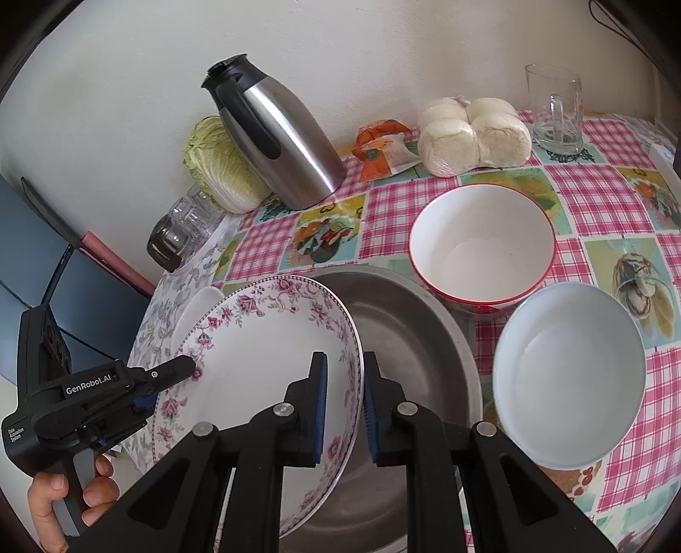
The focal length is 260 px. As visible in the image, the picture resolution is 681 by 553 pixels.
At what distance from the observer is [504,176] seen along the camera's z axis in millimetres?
246

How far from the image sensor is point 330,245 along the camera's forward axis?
0.327 meters

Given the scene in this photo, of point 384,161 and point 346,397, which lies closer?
point 346,397

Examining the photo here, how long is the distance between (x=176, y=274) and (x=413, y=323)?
1.970 ft

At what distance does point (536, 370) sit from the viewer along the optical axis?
0.434ft

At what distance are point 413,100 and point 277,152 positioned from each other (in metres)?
0.301

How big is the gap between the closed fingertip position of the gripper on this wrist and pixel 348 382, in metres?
0.011

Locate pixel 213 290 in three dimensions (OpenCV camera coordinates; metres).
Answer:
(-0.157, -0.002, 0.301)

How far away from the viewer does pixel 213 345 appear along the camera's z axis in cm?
20.0

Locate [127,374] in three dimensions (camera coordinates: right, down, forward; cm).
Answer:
(-13.3, 5.1, 11.7)

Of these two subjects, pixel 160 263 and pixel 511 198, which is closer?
pixel 511 198

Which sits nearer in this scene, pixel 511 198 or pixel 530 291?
pixel 530 291

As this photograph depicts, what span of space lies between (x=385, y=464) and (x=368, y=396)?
31mm

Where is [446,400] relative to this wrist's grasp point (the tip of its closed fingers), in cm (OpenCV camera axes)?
(6.2, 2.6, 0.6)

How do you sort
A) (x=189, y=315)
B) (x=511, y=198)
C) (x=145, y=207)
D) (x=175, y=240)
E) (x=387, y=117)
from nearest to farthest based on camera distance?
(x=511, y=198) < (x=189, y=315) < (x=387, y=117) < (x=175, y=240) < (x=145, y=207)

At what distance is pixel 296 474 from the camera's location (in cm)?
11.8

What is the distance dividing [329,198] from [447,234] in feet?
0.754

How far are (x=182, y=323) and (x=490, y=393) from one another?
1.190 feet

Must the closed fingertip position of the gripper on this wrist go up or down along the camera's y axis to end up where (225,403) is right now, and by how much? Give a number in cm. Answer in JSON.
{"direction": "down", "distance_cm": 4.8}

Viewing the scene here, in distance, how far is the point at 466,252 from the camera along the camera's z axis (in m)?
0.227

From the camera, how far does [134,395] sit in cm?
12.8

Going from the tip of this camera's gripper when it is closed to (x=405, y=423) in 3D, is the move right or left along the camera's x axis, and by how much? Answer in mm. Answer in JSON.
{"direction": "right", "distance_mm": 19}

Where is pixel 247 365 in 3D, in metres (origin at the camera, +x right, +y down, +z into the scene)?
(-0.070, 0.056, 0.186)

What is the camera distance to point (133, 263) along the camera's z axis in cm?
117.9

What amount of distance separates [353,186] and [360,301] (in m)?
0.243

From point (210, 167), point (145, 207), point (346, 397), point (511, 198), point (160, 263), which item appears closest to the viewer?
point (346, 397)

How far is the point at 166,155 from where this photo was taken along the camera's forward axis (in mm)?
545
